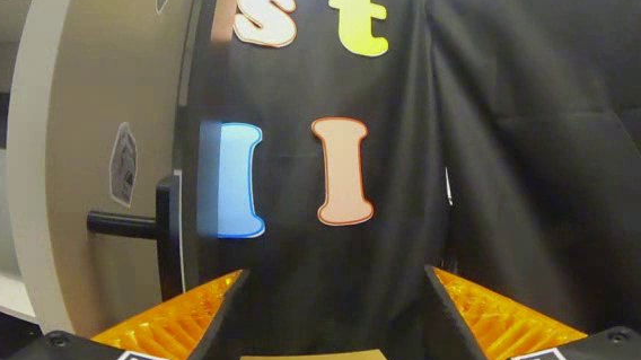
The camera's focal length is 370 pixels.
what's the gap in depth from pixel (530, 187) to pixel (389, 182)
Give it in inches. 11.0
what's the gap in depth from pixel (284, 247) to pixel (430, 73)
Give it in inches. 7.9
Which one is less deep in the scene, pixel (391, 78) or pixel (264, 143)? pixel (264, 143)
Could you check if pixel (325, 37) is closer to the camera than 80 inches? yes
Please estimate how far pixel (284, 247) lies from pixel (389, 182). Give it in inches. 13.7
